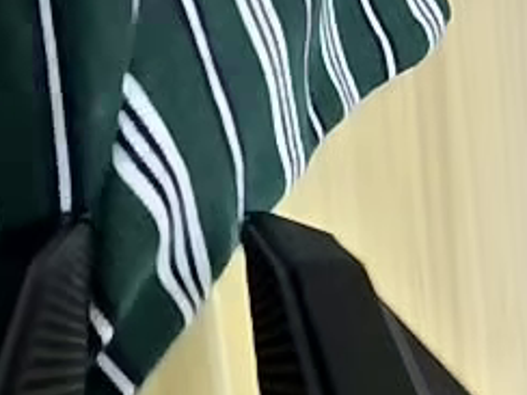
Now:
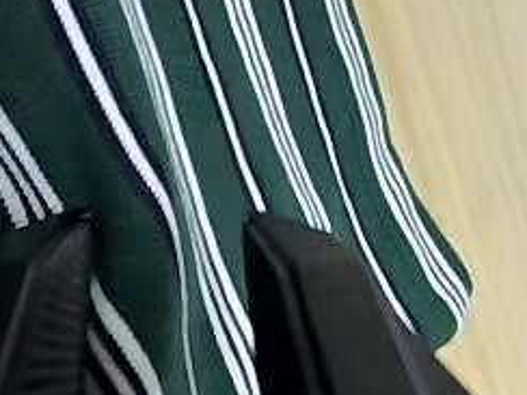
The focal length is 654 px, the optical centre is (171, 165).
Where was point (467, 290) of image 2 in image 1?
out of view
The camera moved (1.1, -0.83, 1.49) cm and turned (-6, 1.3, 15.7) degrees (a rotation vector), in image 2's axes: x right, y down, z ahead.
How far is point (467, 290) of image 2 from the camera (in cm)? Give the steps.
Match in image 1: out of view, so can't triangulate
Depth by eye ≈ 21.2 cm
